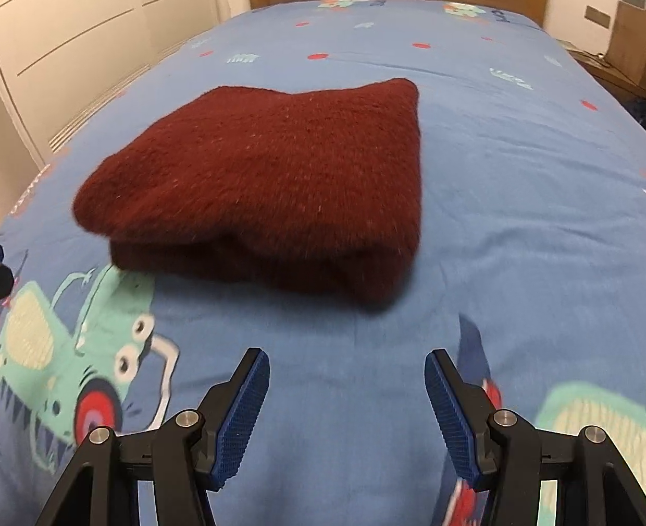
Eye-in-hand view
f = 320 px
What's the distance to the spot at pixel (350, 352) from the camera position in centimetres? Round it. Leave out the unit.
Answer: 19
Identify whichever of the spot at pixel (382, 111) and the spot at pixel (525, 286) lies farther from the camera.
Answer: spot at pixel (382, 111)
Along the viewing direction, how far away is the spot at pixel (569, 311) in centimetres? Round it. Leave out the unit.
Answer: 18
